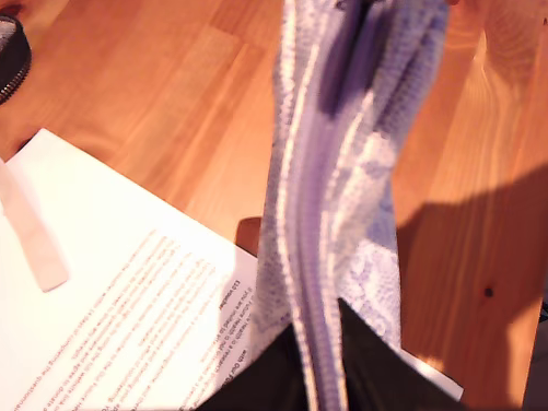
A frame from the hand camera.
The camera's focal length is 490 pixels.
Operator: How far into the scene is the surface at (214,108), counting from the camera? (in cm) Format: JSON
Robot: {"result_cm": 33.7}
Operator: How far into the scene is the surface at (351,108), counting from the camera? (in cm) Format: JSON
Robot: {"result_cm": 10.2}
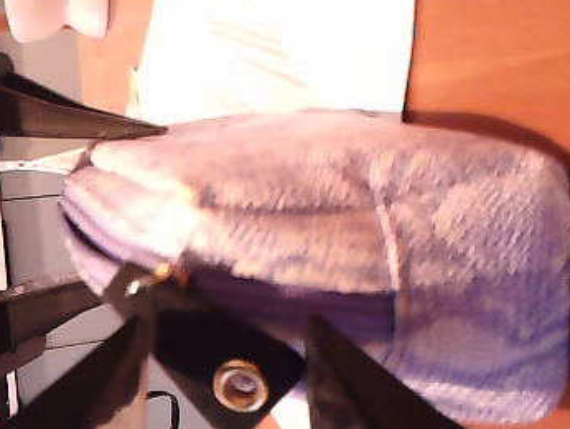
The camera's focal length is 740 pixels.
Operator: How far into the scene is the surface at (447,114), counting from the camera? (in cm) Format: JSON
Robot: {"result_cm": 19.6}
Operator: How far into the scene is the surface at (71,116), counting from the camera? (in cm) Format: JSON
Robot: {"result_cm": 23.8}
